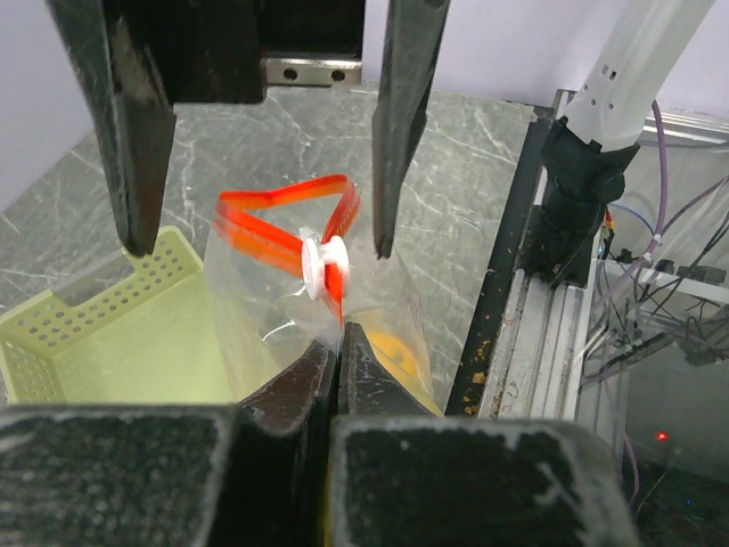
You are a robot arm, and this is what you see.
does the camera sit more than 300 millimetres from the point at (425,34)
No.
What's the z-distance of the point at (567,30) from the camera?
The depth is 660 millimetres.
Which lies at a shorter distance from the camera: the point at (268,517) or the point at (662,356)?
That would be the point at (268,517).
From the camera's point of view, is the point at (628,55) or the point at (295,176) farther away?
The point at (295,176), I'd say.
